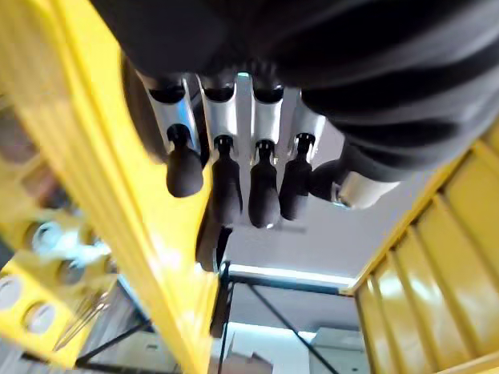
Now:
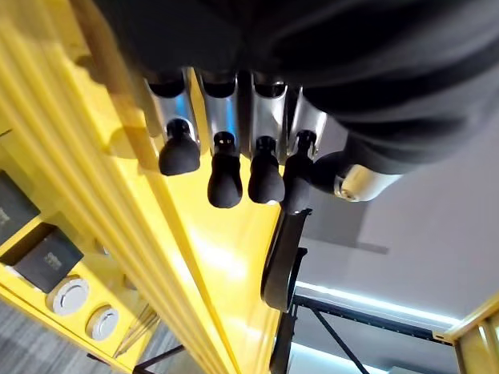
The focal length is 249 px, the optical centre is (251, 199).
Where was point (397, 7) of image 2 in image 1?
on the gripper
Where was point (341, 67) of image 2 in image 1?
on the gripper
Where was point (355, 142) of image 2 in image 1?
on the gripper
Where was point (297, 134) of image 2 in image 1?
on the gripper
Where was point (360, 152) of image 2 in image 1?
on the gripper
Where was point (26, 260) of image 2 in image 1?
out of view
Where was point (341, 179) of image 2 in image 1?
on the gripper
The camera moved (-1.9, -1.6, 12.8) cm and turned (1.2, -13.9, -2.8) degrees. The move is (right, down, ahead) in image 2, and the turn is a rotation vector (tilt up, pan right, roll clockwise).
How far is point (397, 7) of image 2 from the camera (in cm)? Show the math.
In image 1: it moves with the camera, so can't triangulate
Depth by eye ≈ 4.5 cm
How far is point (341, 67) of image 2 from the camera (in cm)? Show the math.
In image 1: it moves with the camera, so can't triangulate
Depth by eye ≈ 5.5 cm
